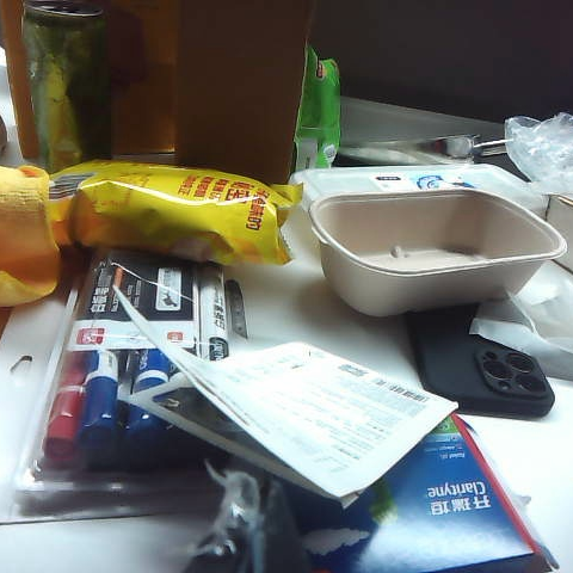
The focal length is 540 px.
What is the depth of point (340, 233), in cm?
41.9
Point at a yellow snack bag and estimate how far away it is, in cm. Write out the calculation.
Pixel: (177, 214)
Edge pixels: (75, 197), (280, 226)
Span in pixels = √((280 - 75)² + (226 - 197)²) = 207 px
True span ≈ 13.0 cm
Depth = focal length × true span / span in pixels = 540 × 13.0 / 207 = 33.9 cm
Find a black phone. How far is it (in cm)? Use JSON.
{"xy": [481, 365], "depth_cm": 34.3}
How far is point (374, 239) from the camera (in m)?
0.439
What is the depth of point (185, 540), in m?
0.233
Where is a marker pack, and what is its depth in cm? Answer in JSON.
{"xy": [110, 394], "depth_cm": 25.2}
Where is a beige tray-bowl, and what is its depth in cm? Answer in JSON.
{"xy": [433, 245], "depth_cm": 46.4}
